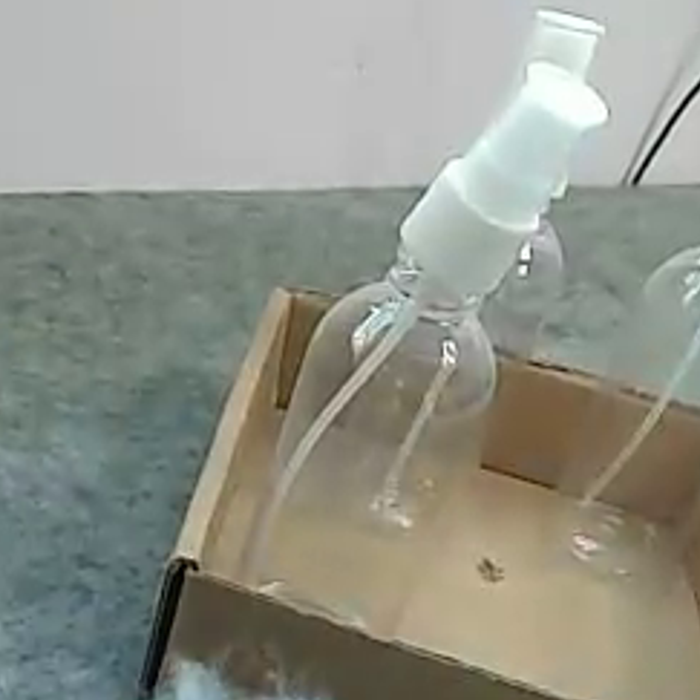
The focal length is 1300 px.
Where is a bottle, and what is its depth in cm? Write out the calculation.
Location: (396, 375)
Edge pixels: (339, 304), (493, 360)
Apparent span = √((493 − 339)² + (360 − 304)²) = 164 px
Physical span ≈ 3.5 cm
Distance from the camera = focal length × physical span ÷ apparent span = 1300 × 3.5 ÷ 164 = 27.7 cm
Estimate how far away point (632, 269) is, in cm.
59.5
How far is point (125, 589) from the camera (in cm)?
33.3
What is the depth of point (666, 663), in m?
0.36
